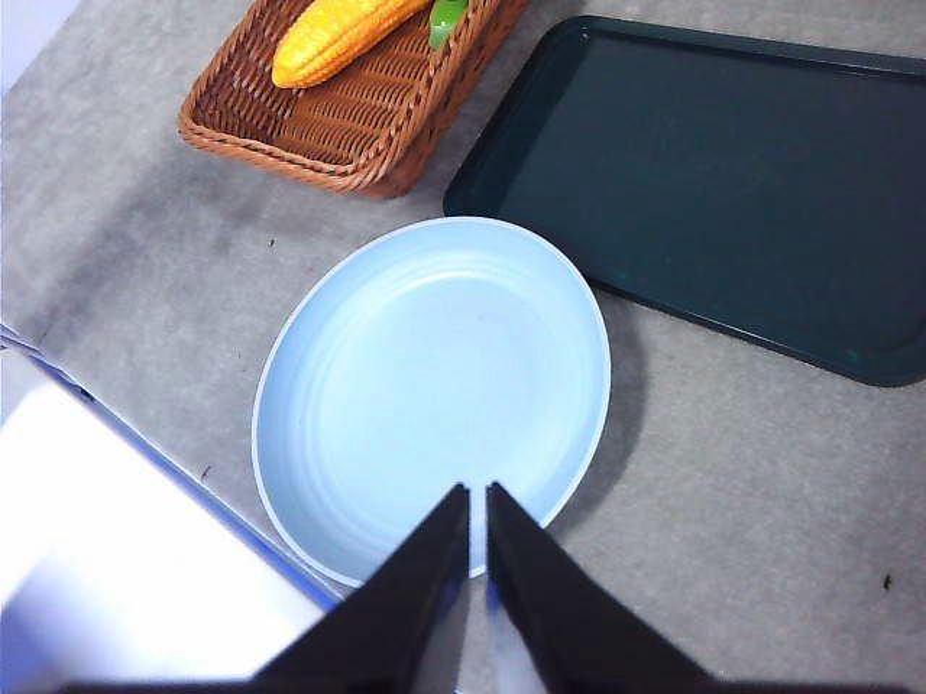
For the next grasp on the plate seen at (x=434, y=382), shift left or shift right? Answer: Left, I think.
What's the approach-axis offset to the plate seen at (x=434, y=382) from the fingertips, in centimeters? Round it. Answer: Something like 22 cm.
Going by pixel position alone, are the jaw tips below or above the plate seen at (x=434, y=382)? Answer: In the photo, the jaw tips are below the plate seen at (x=434, y=382).
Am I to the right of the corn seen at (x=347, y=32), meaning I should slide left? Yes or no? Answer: yes
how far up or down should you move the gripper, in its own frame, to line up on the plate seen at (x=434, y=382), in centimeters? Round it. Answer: Move the gripper 8 cm down.
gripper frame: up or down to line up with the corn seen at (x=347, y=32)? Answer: It's up.
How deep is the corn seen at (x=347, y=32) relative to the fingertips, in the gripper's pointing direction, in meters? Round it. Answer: Approximately 0.39 m.
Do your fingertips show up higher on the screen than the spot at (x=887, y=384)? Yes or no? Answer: No.
